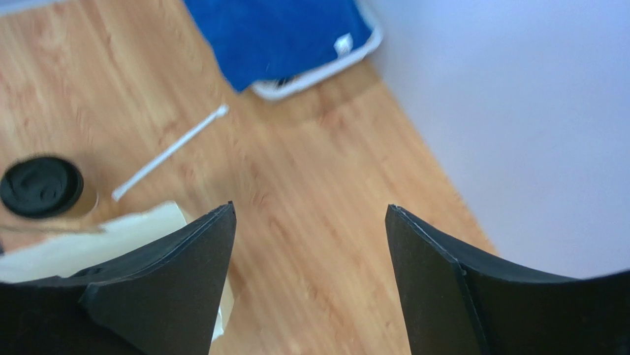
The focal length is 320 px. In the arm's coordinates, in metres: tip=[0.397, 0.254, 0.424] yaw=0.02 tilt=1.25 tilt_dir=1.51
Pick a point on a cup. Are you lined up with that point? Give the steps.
Cup: at (43, 186)
Spot straight below the gripper: (254, 271)
Offset right in the picture ≈ -0.277 m
Offset up in the picture ≈ 0.091 m
Picture right, in the arm's axes = (cos(yaw), sin(yaw)) = (cos(0.02), sin(0.02)) = (1.000, 0.020)
Picture up, in the arm's axes = (-sin(yaw), cos(yaw)) = (-0.020, 1.000)
Move = offset right × picture right + offset up × picture up = -0.277 × (1.000, 0.020) + 0.091 × (-0.020, 1.000) = (-0.279, 0.085) m
Target = tip + move = (0.397, 0.254) + (-0.279, 0.085) = (0.118, 0.339) m
Distance to move = √((-0.279)² + 0.085²) = 0.292 m
Lined up (within 0.02 m)? 0.292 ≥ 0.02, so no
